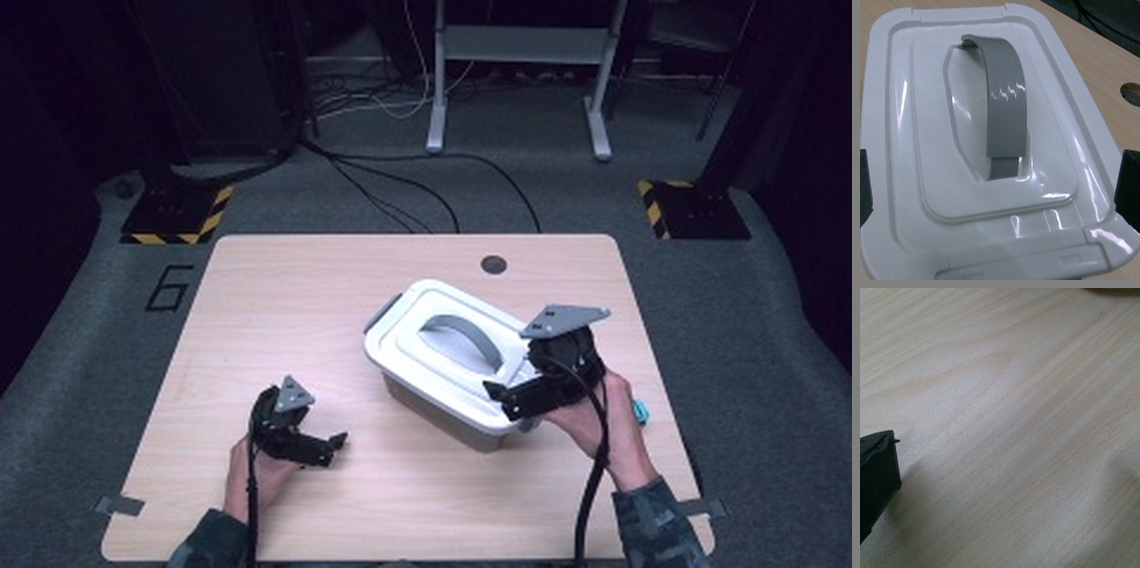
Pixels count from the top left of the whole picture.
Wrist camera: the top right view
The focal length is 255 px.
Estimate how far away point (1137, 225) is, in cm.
7.8
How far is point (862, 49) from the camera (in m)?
0.40
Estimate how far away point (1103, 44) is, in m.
0.44
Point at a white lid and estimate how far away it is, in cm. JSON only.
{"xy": [957, 175], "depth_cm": 15.6}
